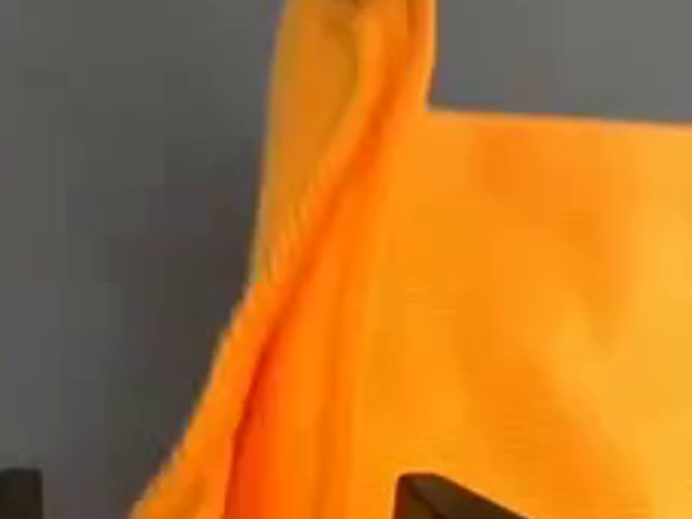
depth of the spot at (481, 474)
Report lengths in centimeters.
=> 20.0 cm
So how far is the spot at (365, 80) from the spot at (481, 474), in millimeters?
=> 85 mm
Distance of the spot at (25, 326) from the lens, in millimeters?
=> 196 mm
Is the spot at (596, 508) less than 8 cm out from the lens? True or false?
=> false
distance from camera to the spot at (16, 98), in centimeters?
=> 22.5 cm
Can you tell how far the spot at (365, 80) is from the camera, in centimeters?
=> 15.6 cm
